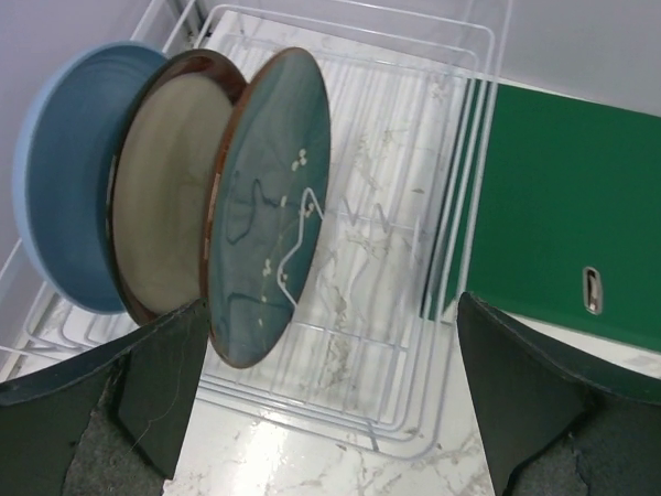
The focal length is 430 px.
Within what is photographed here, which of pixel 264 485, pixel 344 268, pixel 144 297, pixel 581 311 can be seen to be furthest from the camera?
pixel 344 268

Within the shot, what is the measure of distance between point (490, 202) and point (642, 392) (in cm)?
32.9

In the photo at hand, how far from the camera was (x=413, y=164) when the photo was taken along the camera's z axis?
0.451 meters

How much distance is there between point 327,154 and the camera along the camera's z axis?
38.0 cm

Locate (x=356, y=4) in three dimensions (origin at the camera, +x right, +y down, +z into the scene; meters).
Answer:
(0.028, -0.262, 0.466)

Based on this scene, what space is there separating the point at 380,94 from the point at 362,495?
1.311 feet

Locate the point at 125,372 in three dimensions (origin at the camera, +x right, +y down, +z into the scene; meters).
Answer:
(-0.044, 0.026, 0.091)

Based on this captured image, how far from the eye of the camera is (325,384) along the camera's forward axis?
37.4cm

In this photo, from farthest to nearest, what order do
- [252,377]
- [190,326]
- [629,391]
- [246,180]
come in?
[252,377], [246,180], [190,326], [629,391]

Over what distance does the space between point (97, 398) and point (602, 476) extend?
0.292 feet

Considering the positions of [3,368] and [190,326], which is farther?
[3,368]

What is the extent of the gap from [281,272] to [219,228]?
4.80 inches

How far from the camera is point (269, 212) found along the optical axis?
11.40 inches

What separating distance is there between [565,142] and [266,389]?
1.221 ft

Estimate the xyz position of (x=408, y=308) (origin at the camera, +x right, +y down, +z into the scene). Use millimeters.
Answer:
(72, 55, 396)

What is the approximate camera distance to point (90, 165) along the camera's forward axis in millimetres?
268

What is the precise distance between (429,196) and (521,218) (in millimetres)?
98

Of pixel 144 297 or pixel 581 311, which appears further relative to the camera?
pixel 581 311

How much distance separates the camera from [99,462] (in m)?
0.081

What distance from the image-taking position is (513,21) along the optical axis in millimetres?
423

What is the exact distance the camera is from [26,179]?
0.230 metres

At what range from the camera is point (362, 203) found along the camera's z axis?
17.18 inches

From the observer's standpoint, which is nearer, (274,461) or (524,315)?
(524,315)
